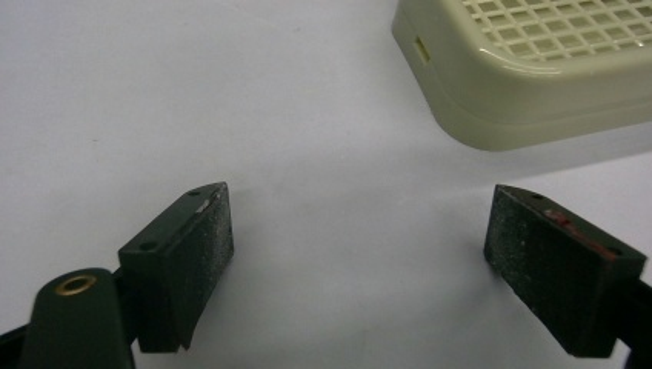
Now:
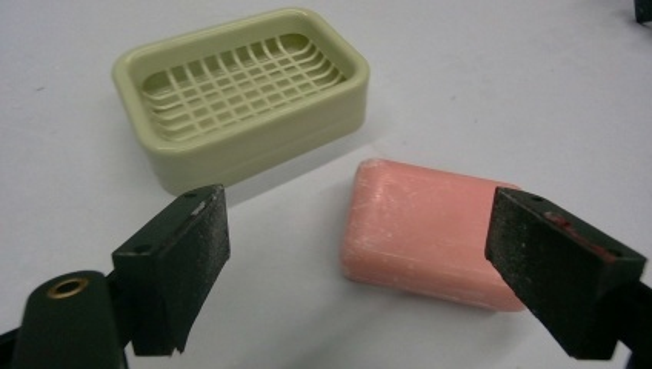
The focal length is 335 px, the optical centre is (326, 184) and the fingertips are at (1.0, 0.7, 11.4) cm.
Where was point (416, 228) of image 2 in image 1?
out of view
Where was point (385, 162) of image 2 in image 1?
out of view
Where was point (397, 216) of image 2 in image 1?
out of view
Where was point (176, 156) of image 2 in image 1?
[530, 79]
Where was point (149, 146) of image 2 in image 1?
[489, 59]
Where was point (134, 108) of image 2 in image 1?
[456, 3]
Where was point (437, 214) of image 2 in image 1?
out of view
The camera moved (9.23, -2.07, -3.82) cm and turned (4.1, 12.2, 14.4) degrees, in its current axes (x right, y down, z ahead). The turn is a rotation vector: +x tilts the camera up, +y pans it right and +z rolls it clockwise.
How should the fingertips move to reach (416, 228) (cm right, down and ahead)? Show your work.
Match in image 1: out of view, so can't triangulate
Depth ≈ 13.1 cm
Right of the camera = (x - centre x) · depth / focal length = (416 - 326) · 13.1 / 335 = 3.5 cm
Down from the camera = (y - centre y) · depth / focal length = (228 - 184) · 13.1 / 335 = 1.7 cm
Offset = (right, down, depth) - fingertips = (3.5, 1.7, 13.1) - (1.0, 0.7, 11.4) = (2.5, 1.0, 1.7) cm
If I closed now, would that point be between the fingertips? maybe
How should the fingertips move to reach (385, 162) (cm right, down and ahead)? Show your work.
Match in image 1: out of view, so can't triangulate
Depth ≈ 14.8 cm
Right of the camera = (x - centre x) · depth / focal length = (385 - 326) · 14.8 / 335 = 2.6 cm
Down from the camera = (y - centre y) · depth / focal length = (162 - 184) · 14.8 / 335 = -1.0 cm
Offset = (right, down, depth) - fingertips = (2.6, -1.0, 14.8) - (1.0, 0.7, 11.4) = (1.6, -1.7, 3.4) cm
If I closed now, would that point be between the fingertips? no
